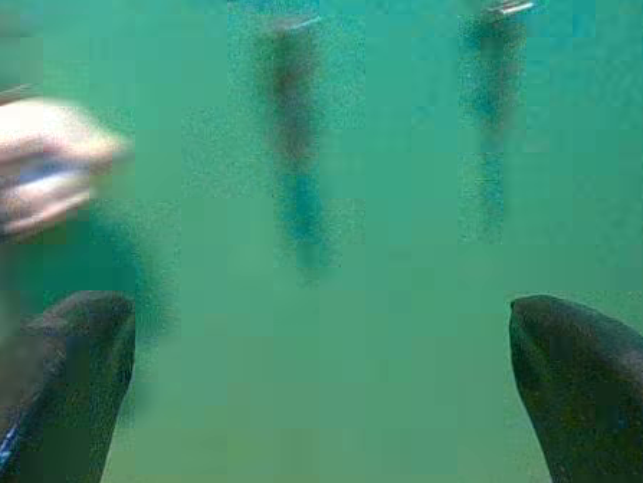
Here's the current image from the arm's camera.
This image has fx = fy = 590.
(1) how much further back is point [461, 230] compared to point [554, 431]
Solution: by 17.7 cm
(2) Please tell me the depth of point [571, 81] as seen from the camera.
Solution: It's about 26.6 cm away.
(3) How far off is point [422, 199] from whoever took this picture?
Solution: 25.2 cm, roughly.
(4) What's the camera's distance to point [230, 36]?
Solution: The camera is 19.9 cm from point [230, 36].
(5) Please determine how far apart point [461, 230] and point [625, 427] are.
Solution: Around 19.5 cm, point to point.
